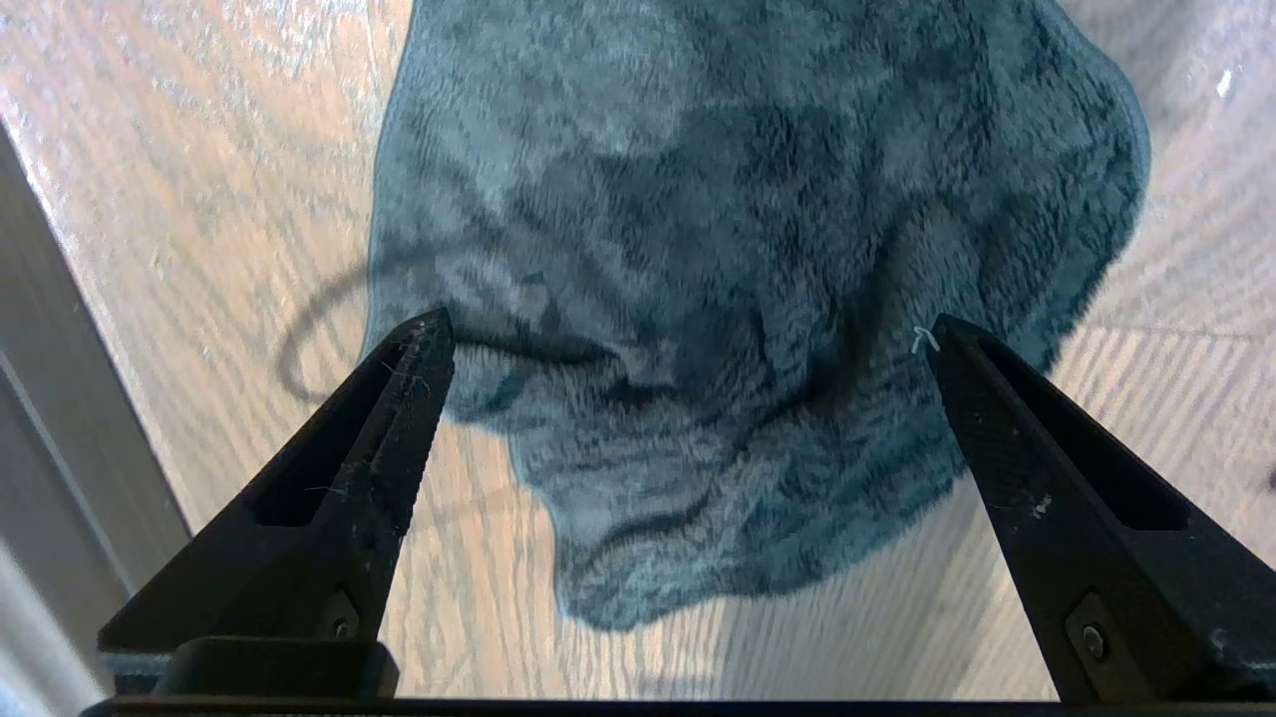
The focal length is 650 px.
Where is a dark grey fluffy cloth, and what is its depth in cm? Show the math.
Position in the image: (706, 185)
Edges: (370, 314), (1080, 314)
Span in the image = 1080 - 370 = 710 px
Real span ≈ 20.9 cm
Distance from the camera = focal length × real span / span in the image = 650 × 20.9 / 710 = 19.1 cm
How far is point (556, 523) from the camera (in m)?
0.251
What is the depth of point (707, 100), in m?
0.164
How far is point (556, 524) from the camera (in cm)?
25.2
